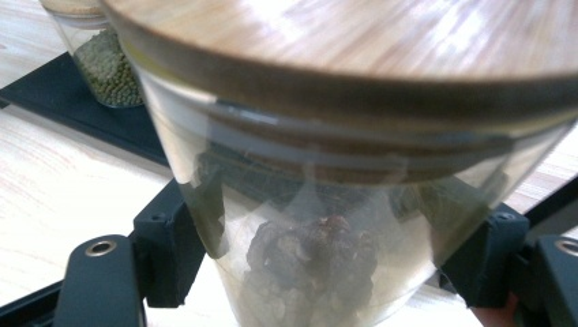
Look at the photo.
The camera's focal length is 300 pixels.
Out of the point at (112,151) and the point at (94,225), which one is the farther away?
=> point at (112,151)
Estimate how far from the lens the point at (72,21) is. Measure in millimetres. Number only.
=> 196
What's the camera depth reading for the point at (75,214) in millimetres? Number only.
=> 199
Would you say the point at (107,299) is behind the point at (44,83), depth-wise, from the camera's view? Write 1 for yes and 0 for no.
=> 0
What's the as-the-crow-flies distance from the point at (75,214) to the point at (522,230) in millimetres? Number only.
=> 239
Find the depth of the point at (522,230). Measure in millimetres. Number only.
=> 71
